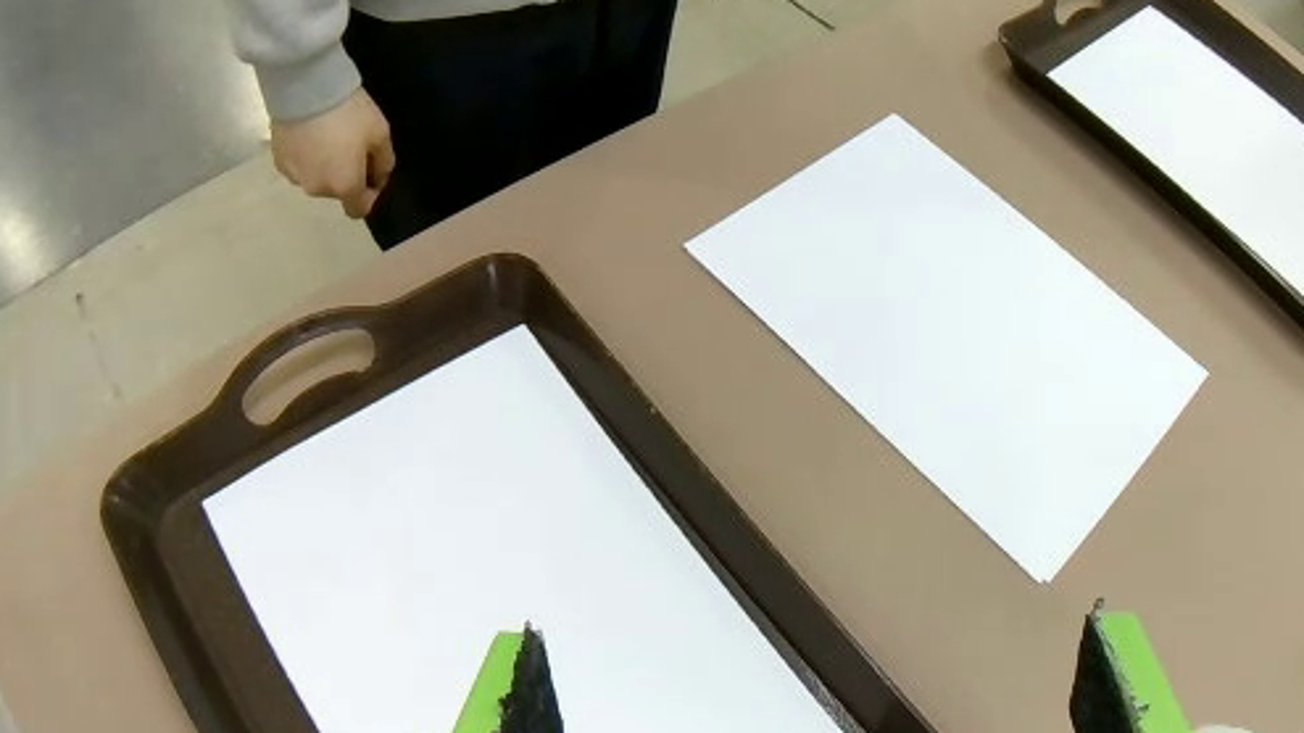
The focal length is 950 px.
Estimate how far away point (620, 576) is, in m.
0.466
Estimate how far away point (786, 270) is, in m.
0.597
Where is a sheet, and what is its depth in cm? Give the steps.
Position in the image: (989, 354)
Edge pixels: (800, 174), (1126, 482)
Span in the image = √((1126 − 800)² + (482 − 174)²) = 448 px
Real span ≈ 29.5 cm
Distance from the camera = focal length × real span ÷ span in the image = 950 × 29.5 ÷ 448 = 62.6 cm
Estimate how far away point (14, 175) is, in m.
1.536
